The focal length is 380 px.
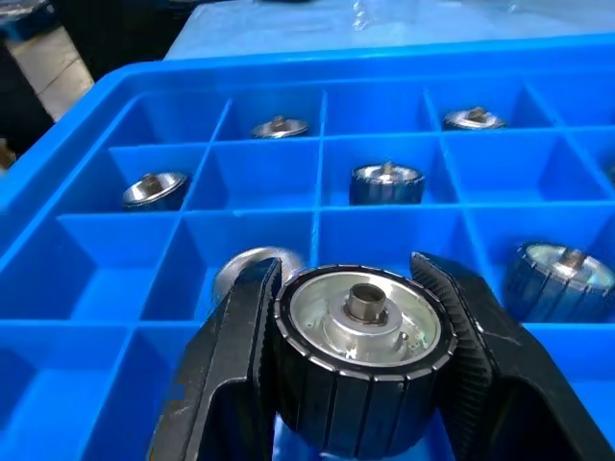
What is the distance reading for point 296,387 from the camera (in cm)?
6.8

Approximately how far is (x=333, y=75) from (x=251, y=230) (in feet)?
0.329

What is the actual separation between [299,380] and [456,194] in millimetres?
112

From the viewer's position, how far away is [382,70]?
195 mm

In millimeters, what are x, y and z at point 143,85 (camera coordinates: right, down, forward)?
(-87, -82, 206)

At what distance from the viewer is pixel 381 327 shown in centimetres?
6.7

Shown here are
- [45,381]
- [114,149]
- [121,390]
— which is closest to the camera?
[121,390]

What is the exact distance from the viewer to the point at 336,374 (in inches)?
2.43

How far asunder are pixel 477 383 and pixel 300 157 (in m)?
0.137

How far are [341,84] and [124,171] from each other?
0.391 feet

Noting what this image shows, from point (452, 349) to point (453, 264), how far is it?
2.4cm

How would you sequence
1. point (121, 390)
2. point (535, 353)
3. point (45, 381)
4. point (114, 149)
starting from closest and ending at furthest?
point (535, 353) < point (121, 390) < point (45, 381) < point (114, 149)

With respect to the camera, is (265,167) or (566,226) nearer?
(566,226)

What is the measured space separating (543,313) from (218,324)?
0.117 meters

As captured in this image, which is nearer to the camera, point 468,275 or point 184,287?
point 468,275

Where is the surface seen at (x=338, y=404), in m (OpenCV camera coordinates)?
(0.006, 0.029, 0.065)

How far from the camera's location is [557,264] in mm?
130

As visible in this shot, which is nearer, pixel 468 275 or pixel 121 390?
pixel 468 275

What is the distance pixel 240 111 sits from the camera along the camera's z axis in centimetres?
20.6

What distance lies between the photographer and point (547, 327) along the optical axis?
10.9 centimetres

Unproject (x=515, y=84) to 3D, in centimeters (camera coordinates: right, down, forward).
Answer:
(11.2, -8.0, 19.8)

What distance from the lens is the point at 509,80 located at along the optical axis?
19.7 cm

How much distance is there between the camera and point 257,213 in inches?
5.81
